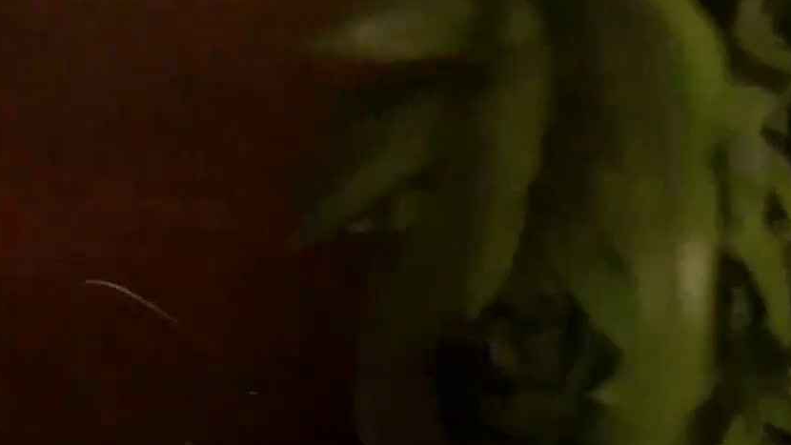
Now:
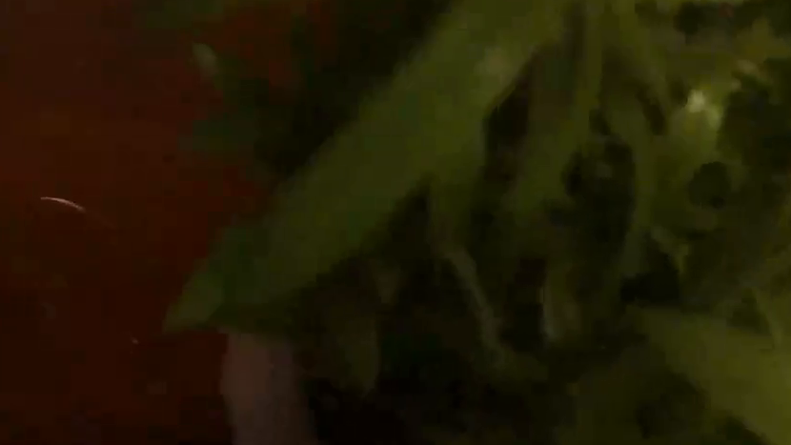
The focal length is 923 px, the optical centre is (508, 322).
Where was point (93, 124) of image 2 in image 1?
[148, 201]
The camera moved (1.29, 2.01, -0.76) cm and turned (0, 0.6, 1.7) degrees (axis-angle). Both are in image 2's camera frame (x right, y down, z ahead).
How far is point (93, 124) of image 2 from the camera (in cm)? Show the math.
Match in image 1: (148, 201)
Lens distortion: too large to triangulate
Estimated depth ≈ 19.5 cm
